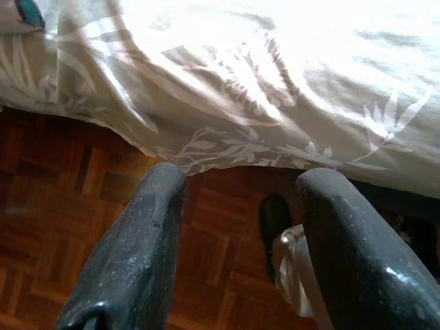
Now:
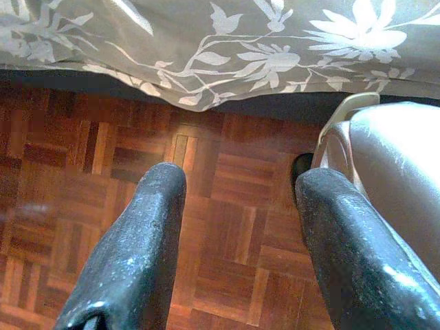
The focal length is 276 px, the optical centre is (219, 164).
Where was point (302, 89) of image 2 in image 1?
[272, 164]
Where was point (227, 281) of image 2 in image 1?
[198, 300]
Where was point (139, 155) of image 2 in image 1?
[129, 180]
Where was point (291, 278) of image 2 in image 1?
[255, 301]
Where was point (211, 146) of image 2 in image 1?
[194, 180]
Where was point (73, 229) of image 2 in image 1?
[60, 242]
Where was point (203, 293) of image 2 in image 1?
[177, 309]
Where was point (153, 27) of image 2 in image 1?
[158, 127]
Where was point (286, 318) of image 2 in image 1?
out of view
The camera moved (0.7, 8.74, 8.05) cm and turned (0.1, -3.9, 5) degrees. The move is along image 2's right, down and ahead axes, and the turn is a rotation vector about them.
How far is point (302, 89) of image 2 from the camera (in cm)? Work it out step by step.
Match in image 1: (272, 164)
Lens distortion: small
Corrected for the turn = (272, 164) rotated by (-0.1, 3.9, -5) degrees = (292, 159)
Shift in y = 159 - 89 = 70 px
Pixels from centre = 159 - 164 = -5 px
Depth = (focal length × move down - pixels from centre × move ahead) / shift = (276 × 8.74 - (-5) × 8.05) / 70 = (2412.24 - (-40.25)) / 70 = 2452.49 / 70 = 35.0 cm
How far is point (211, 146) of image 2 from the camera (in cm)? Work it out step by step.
Match in image 1: (194, 180)
Lens distortion: small
Corrected for the turn = (194, 180) rotated by (-0.1, 3.9, -5) degrees = (214, 182)
Shift in y = 182 - 146 = 36 px
Pixels from centre = 182 - 164 = 18 px
Depth = (focal length × move down - pixels from centre × move ahead) / shift = (276 × 8.74 - 18 × 8.05) / 36 = (2412.24 - 144.9) / 36 = 2267.34 / 36 = 63.0 cm
